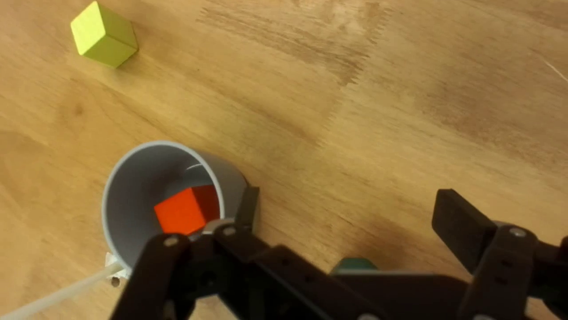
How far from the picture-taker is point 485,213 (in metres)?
0.197

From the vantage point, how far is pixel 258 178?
23.9 cm

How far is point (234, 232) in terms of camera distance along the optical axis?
0.374ft

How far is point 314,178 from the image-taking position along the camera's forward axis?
227mm

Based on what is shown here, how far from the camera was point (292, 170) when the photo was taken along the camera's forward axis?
0.232 m

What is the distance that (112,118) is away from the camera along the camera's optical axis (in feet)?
0.911

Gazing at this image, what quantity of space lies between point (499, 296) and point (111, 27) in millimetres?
282

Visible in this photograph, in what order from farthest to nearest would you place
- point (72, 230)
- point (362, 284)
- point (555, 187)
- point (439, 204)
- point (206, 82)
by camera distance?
1. point (72, 230)
2. point (206, 82)
3. point (555, 187)
4. point (439, 204)
5. point (362, 284)

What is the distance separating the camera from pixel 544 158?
0.188 metres

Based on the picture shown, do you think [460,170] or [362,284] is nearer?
[362,284]

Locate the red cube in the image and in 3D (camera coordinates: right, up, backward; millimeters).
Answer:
(179, 213), at (-70, -34, -216)

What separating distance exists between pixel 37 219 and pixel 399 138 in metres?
0.323

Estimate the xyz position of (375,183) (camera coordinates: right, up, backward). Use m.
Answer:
(0.059, -0.014, -0.215)

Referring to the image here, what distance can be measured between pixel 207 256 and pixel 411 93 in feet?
0.540

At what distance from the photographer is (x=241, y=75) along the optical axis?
0.799ft

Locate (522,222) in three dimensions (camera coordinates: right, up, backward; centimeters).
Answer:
(13.9, -3.5, -19.1)

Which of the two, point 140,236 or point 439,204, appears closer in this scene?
point 439,204

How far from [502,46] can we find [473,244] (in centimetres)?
13.3
